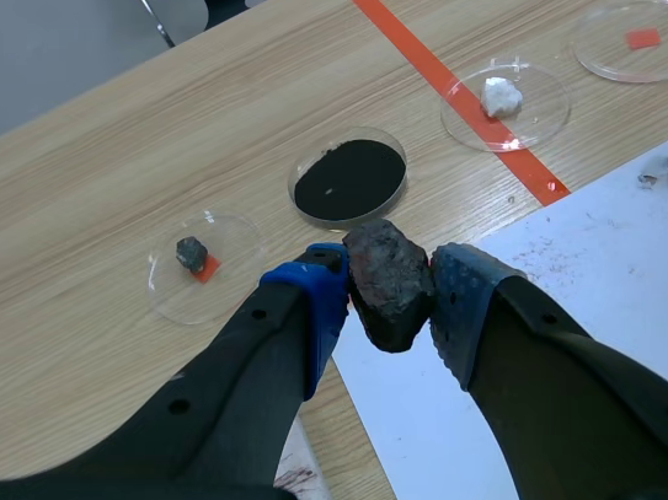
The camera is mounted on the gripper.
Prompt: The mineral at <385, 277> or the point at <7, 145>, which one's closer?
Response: the mineral at <385, 277>

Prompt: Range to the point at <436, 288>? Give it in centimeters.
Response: 12.0 cm

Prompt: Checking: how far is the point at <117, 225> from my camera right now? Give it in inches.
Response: 15.4 in

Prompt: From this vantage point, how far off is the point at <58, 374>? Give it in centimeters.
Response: 32.8 cm

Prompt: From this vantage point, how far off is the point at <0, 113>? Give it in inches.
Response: 35.6 in

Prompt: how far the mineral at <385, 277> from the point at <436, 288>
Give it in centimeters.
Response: 1.5 cm

